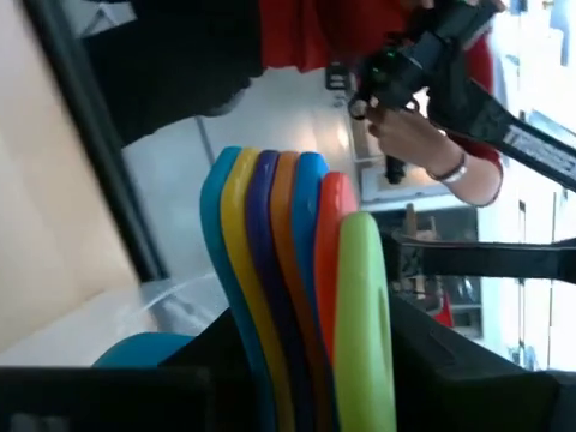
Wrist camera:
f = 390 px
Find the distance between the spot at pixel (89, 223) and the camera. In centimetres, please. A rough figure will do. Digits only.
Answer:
25
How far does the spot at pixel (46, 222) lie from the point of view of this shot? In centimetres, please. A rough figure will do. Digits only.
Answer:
22
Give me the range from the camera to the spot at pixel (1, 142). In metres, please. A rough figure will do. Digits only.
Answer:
0.20
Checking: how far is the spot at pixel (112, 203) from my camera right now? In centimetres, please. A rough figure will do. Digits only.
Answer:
27
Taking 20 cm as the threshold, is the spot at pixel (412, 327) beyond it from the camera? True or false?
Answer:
False.
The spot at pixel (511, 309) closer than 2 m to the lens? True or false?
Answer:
False.
